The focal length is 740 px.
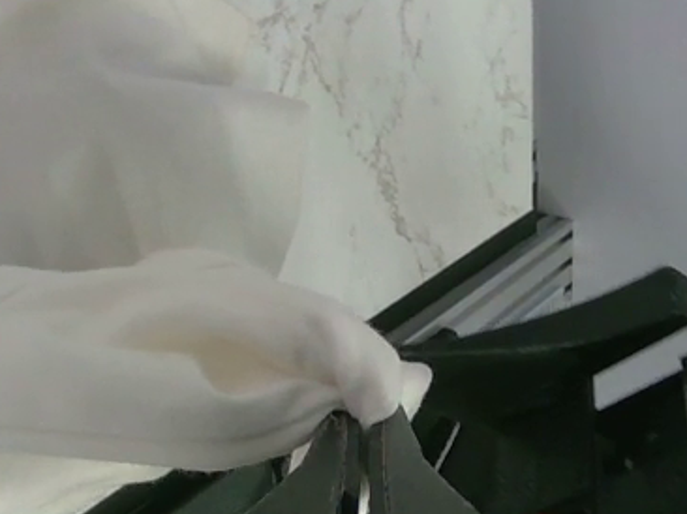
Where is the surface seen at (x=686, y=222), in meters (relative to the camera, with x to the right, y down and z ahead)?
(0.307, -0.031, 0.649)

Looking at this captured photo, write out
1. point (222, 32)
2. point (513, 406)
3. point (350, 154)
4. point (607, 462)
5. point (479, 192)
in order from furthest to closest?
point (479, 192), point (350, 154), point (222, 32), point (513, 406), point (607, 462)

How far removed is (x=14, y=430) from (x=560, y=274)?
2.109ft

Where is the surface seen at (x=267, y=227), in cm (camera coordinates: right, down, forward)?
(-3.6, -1.3, 35.6)

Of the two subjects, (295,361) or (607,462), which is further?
(607,462)

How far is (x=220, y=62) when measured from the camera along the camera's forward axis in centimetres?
39.1

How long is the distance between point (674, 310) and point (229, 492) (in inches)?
12.96

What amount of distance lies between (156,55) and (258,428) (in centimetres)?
25.9

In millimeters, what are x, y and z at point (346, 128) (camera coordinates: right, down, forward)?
(2, -80, 469)

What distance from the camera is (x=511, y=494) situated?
25.1cm

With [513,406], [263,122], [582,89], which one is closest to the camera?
[513,406]

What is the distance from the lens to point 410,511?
84 millimetres

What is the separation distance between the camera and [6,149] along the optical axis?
290 mm

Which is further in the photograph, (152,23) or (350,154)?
(350,154)

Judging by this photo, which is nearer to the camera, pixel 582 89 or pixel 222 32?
pixel 222 32

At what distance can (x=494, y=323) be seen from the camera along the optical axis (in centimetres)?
66.1

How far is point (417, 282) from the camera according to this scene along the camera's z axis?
0.564 metres

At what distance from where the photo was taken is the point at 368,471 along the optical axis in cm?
10.0

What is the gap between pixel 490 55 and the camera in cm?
56.7

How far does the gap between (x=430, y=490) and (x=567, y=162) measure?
657 mm

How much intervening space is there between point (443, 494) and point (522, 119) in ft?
1.864

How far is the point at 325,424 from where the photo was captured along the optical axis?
0.399 ft

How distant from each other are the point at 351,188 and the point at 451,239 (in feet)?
0.426
